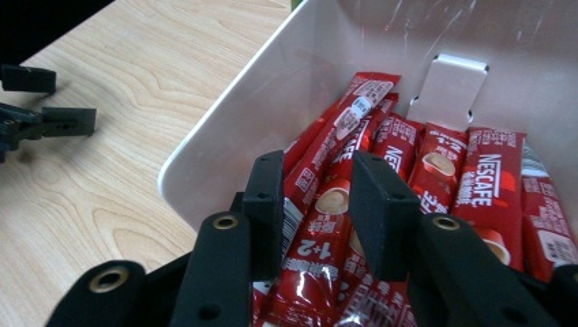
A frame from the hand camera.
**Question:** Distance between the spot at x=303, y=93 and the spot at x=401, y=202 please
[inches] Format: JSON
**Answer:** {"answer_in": 3.8}

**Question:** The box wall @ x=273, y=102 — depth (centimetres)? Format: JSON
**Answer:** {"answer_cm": 13.2}

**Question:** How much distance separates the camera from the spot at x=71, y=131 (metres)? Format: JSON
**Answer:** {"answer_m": 0.249}

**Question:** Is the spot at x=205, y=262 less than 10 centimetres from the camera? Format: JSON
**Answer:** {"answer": true}

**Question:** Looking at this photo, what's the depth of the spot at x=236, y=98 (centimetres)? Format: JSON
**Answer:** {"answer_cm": 10.8}

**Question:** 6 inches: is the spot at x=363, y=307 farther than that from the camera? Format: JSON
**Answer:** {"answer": false}

